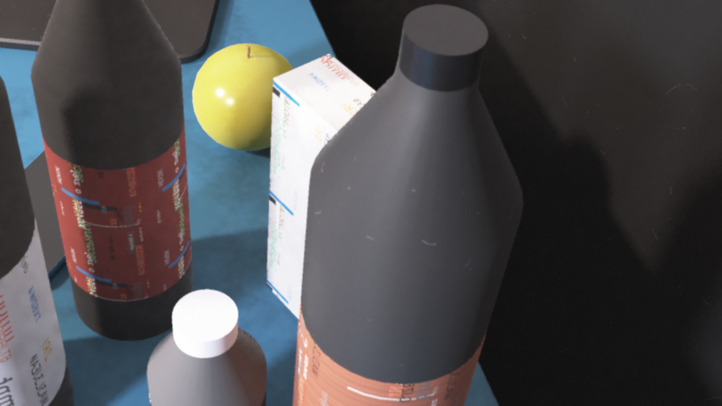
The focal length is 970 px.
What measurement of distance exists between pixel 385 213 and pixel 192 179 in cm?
37.7

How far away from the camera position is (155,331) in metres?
0.612

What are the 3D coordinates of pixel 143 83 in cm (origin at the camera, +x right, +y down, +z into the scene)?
(-10.8, -5.9, 48.0)

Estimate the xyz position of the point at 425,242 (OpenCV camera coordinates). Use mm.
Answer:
(24, 15, 363)

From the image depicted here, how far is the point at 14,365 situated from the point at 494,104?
776mm

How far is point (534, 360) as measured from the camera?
1.162 meters

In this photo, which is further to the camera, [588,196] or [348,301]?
[588,196]

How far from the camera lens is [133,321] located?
1.958ft

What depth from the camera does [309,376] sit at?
1.489ft

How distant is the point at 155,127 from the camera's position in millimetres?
498

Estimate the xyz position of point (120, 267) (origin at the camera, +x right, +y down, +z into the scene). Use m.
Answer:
(-0.138, 0.037, 0.559)

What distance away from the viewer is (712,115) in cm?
76.7

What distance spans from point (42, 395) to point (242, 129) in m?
0.251

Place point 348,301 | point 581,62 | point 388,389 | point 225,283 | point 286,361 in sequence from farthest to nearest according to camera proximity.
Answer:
1. point 581,62
2. point 225,283
3. point 286,361
4. point 388,389
5. point 348,301

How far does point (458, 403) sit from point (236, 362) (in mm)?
108

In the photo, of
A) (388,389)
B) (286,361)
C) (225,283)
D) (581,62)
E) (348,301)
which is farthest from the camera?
(581,62)

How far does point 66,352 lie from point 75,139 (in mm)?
170

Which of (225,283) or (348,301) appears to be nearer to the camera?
(348,301)

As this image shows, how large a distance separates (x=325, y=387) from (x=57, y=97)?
0.194 m

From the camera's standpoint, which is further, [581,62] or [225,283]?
[581,62]

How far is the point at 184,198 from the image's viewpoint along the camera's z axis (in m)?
0.561

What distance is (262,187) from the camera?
715 millimetres

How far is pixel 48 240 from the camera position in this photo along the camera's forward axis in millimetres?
651
